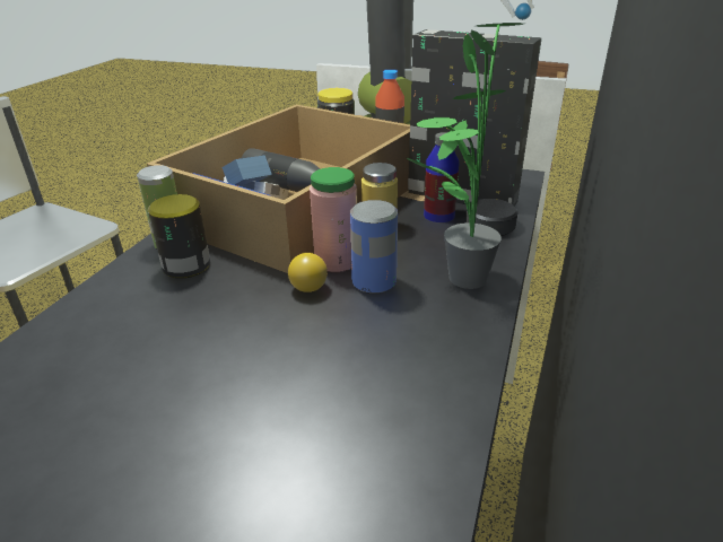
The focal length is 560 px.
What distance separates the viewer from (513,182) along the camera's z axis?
0.987m

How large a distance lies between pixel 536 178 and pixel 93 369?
2.918 ft

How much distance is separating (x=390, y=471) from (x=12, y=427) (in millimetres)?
413

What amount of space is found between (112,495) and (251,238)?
434 mm

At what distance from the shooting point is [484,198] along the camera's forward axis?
1029 millimetres

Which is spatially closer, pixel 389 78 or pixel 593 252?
pixel 593 252

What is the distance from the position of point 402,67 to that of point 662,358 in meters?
1.161

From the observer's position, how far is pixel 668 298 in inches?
10.69

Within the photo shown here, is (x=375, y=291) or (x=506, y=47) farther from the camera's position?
(x=506, y=47)

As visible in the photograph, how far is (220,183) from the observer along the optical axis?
0.858 meters

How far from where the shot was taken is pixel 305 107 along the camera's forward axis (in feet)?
3.913

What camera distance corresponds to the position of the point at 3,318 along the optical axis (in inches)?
88.02

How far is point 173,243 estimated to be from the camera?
81.6cm

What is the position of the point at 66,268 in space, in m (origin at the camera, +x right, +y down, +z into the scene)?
(-1.168, -0.011, 2.204)

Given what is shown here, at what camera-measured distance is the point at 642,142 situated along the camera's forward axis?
0.437 metres

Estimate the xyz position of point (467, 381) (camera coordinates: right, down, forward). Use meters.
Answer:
(0.124, 0.130, 0.656)

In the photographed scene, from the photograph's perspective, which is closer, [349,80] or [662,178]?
[662,178]
